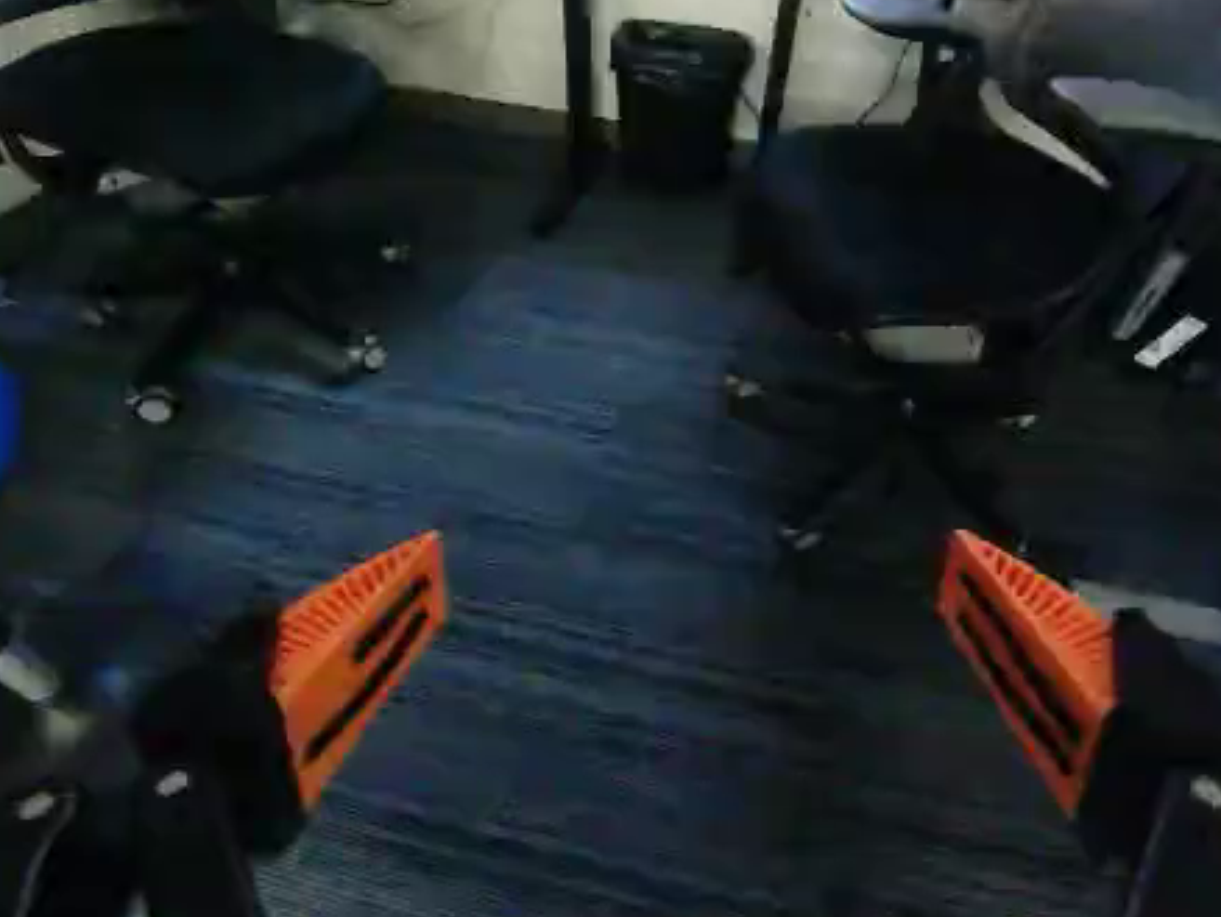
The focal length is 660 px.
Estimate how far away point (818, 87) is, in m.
1.91
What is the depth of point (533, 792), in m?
0.85
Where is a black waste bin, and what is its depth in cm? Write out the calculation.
Location: (678, 112)
Endpoints: (620, 107), (737, 107)
Span in the image = 737 - 620 = 117 px
Physical span: about 32.5 cm
Depth = focal length * physical span / span in the image = 660 * 32.5 / 117 = 183.3 cm
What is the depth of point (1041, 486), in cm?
127.1
